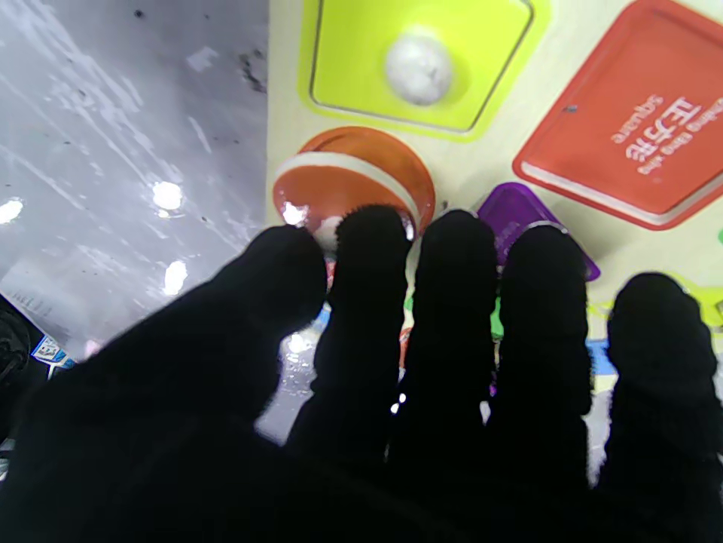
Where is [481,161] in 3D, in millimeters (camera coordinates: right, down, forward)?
(32, -29, 107)

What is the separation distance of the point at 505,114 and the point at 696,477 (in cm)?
8.9

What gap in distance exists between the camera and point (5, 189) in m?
0.197

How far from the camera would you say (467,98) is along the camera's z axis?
0.093 m

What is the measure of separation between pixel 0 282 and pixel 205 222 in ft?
0.815

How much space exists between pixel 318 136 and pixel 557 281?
73 mm

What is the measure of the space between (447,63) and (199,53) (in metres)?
0.064

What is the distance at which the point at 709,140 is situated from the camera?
0.085 meters

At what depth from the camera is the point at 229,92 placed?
0.376 ft

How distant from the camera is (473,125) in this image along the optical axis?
9.8cm

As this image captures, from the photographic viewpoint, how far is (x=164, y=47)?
0.356 ft

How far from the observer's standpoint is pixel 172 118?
12.9 centimetres

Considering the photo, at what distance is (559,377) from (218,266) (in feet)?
0.539

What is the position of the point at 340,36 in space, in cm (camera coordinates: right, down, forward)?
(-0.4, -5.1, 8.9)

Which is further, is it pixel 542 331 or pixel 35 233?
pixel 35 233

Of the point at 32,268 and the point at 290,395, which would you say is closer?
the point at 32,268

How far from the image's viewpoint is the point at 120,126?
0.455ft

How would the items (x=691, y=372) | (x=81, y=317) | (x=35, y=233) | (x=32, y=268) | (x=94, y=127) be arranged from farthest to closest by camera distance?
(x=81, y=317)
(x=32, y=268)
(x=35, y=233)
(x=94, y=127)
(x=691, y=372)

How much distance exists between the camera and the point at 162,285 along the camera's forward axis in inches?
9.69

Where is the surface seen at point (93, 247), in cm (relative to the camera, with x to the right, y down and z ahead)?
(-13.9, -1.2, 22.6)

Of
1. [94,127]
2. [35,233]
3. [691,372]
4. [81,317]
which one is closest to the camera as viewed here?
[691,372]

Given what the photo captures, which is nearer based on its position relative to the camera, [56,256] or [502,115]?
[502,115]

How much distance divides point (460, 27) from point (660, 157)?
0.058 meters
